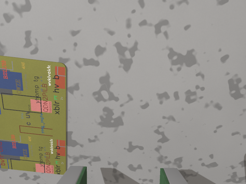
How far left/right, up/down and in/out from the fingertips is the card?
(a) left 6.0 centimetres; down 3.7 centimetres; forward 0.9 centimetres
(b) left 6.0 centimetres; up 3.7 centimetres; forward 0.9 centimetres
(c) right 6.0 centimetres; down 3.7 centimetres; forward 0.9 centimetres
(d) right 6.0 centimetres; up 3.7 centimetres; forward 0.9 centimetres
(b) left 6.0 centimetres; up 3.7 centimetres; forward 0.9 centimetres
